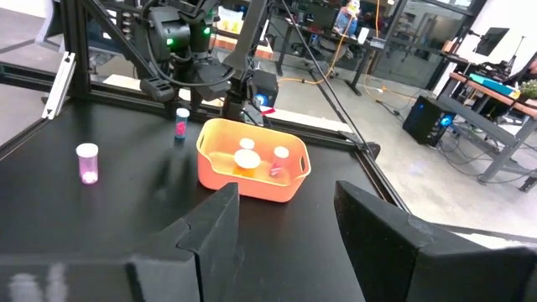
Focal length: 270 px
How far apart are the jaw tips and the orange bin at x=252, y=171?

372 millimetres

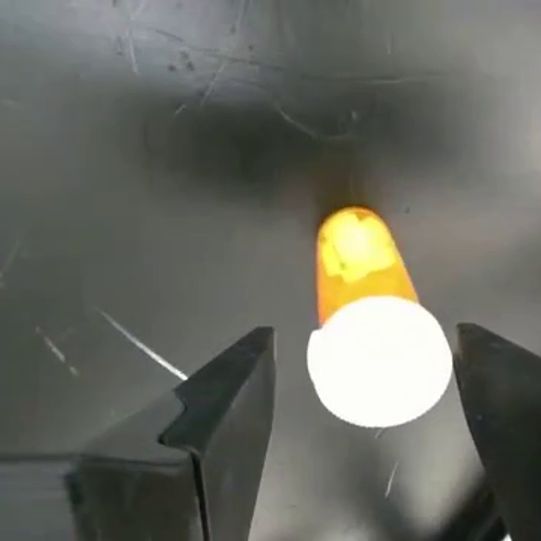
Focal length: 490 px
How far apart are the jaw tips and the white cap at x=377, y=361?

22 millimetres

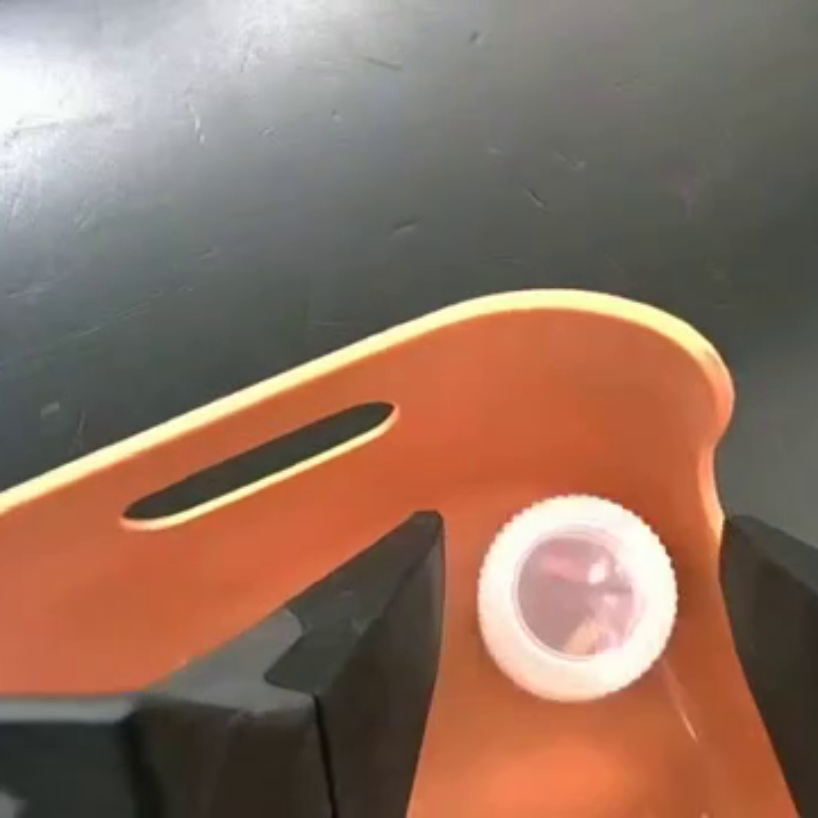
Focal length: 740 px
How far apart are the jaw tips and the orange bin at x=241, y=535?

82 millimetres

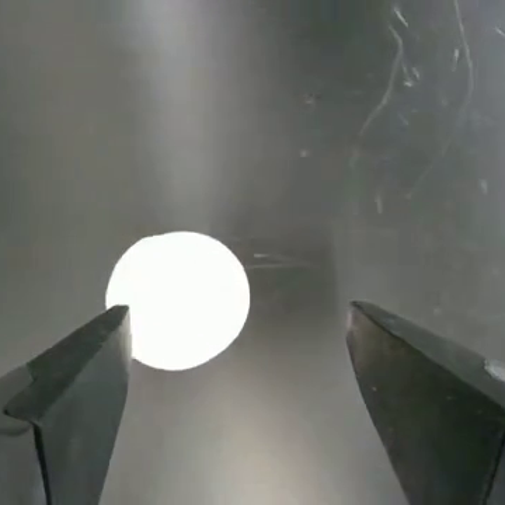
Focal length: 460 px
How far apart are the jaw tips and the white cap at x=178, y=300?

43 millimetres

